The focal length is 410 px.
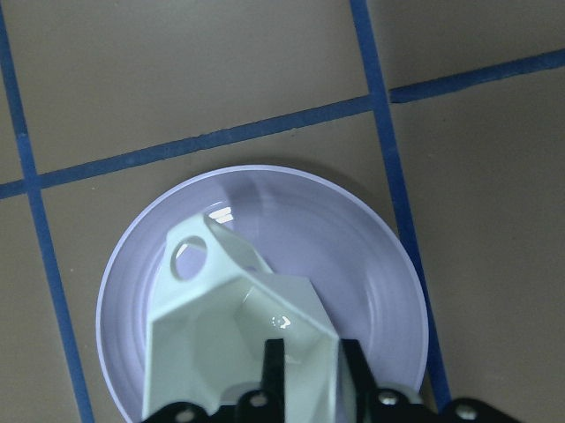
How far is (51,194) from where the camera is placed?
27.6 cm

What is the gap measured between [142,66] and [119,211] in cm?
9.6

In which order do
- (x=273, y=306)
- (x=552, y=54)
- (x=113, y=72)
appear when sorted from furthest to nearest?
(x=113, y=72)
(x=552, y=54)
(x=273, y=306)

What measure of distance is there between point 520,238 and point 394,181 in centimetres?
8.4

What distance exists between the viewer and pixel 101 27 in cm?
26.6

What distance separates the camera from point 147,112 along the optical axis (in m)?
0.27

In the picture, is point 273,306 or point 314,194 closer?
point 273,306

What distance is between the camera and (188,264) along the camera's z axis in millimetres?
254

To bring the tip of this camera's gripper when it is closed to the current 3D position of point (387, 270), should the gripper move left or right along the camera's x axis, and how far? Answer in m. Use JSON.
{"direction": "right", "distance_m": 0.048}

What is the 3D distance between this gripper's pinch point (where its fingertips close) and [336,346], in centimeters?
4.1

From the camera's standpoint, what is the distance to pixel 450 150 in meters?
0.25

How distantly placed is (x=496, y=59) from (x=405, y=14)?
6.1 centimetres

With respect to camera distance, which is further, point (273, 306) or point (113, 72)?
point (113, 72)

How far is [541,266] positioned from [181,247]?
219mm

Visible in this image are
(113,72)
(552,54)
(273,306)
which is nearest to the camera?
(273,306)

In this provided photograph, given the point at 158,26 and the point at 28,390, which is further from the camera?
the point at 28,390

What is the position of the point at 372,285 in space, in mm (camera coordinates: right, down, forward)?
(53, 46, 248)

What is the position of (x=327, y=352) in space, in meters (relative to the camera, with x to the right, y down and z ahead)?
(0.020, 0.070, 0.202)

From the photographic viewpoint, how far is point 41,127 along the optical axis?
27.4cm

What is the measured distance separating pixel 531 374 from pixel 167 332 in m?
0.22

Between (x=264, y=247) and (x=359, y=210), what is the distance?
0.07 meters

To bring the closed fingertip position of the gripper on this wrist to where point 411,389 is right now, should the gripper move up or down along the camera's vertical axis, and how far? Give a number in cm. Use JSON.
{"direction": "down", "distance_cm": 4.0}

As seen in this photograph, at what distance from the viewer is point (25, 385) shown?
28.7cm

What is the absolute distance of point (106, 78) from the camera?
26.8 centimetres

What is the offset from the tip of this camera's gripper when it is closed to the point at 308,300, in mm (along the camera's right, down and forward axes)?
(1, -8, 70)

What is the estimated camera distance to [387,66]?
0.819 feet

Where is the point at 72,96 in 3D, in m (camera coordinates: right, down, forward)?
(-0.142, -0.076, 0.271)
